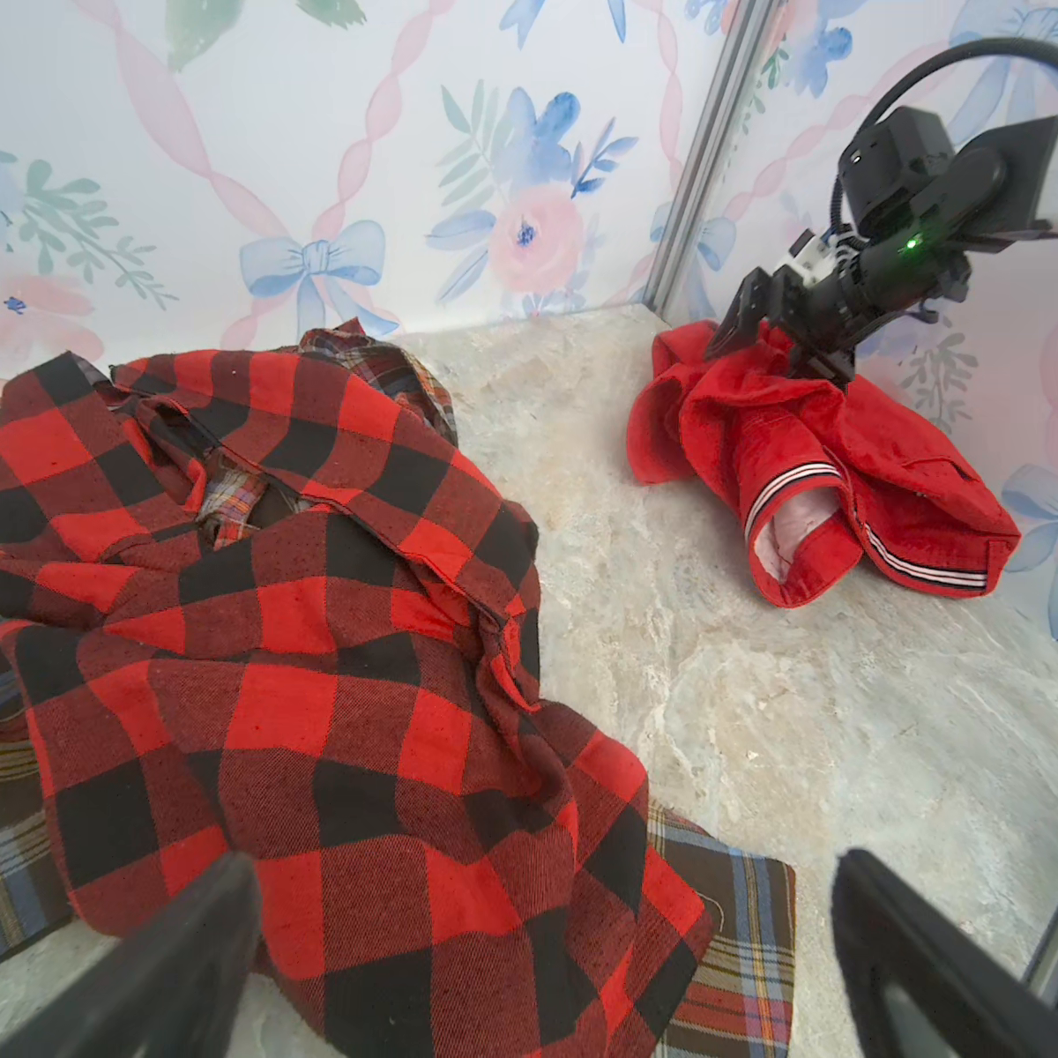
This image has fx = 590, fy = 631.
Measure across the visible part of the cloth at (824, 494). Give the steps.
True span ≈ 35.2 cm
Opposite edges: (655, 379), (973, 596)
Span in pixels = √((973 - 655)² + (596 - 379)²) = 385 px
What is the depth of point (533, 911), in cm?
23.7
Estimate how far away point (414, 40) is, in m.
0.512
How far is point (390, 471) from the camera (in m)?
0.363
